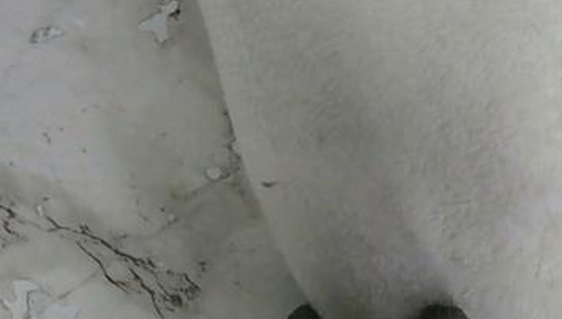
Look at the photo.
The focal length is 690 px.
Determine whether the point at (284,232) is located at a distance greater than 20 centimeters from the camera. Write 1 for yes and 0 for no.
0
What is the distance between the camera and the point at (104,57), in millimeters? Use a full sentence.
From the viewpoint of this photo, the point at (104,57) is 127 millimeters away.
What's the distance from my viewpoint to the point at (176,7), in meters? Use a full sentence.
Along the camera's viewing axis, the point at (176,7) is 0.123 meters out.
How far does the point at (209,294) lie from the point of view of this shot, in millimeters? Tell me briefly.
The depth of the point at (209,294) is 148 millimeters.
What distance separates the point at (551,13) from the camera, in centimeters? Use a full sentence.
From the lens, the point at (551,13) is about 11.9 centimeters away.
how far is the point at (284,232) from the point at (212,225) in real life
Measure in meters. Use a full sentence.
The vector from the point at (212,225) to the point at (284,232) has a length of 0.014 meters.
